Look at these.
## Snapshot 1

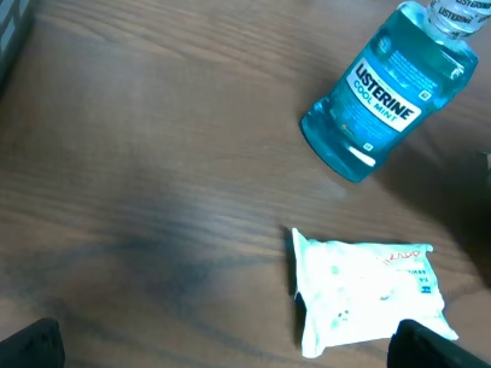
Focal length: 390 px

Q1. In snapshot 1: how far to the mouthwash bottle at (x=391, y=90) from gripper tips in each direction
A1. 11.5 centimeters right / 2.5 centimeters up / 20.1 centimeters forward

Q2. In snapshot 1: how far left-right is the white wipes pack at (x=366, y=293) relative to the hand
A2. 9.9 centimeters right

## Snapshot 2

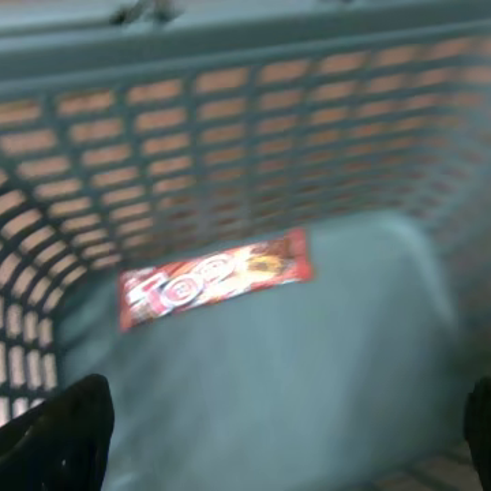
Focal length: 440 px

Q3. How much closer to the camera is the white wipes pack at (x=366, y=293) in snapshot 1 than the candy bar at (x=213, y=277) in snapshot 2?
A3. 12.6 centimeters

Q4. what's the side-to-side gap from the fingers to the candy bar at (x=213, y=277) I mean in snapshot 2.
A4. 6.5 centimeters left

